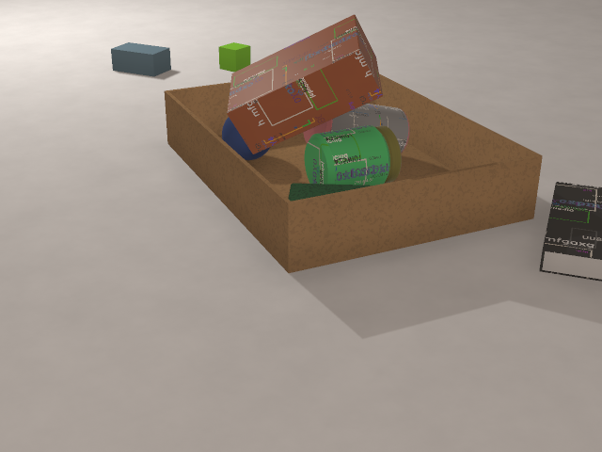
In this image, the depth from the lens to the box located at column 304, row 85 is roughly 94.0 cm.
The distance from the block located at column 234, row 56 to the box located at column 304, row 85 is 55.9 cm.
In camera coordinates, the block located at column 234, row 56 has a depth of 146.9 cm.
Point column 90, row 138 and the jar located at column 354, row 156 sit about 42.0 cm from each other.
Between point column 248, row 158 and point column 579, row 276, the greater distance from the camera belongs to point column 248, row 158.
